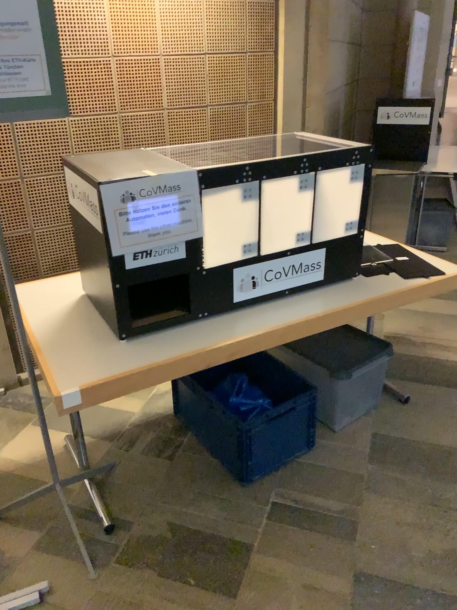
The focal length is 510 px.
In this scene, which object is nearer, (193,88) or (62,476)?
(62,476)

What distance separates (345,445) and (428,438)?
0.37 m

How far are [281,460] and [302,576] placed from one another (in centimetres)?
50

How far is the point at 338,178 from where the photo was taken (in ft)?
5.93

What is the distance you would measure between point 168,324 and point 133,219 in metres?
0.40

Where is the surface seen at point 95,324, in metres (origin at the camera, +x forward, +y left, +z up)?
(1.75, 0.46, -0.09)

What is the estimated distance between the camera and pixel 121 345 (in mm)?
1619

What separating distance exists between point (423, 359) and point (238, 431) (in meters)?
1.34

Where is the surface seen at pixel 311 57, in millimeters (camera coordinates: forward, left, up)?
(2963, -493, 1408)

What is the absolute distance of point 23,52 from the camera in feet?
4.32

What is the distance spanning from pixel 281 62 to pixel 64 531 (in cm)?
254

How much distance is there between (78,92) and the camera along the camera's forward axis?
2.38 metres

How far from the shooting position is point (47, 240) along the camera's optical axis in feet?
8.32

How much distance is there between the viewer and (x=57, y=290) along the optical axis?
2.00 m

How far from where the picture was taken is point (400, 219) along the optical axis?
4.07 meters

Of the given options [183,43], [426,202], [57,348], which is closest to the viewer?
[57,348]

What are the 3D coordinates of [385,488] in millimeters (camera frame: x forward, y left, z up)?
(2002, -624, -750)

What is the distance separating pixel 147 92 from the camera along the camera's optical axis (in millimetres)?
2545

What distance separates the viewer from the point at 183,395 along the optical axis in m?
2.34

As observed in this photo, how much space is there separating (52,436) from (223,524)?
907 mm

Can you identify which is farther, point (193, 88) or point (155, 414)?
point (193, 88)

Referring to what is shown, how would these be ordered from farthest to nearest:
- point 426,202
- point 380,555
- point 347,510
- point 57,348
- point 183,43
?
point 426,202
point 183,43
point 347,510
point 380,555
point 57,348

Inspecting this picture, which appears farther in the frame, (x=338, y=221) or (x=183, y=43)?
(x=183, y=43)
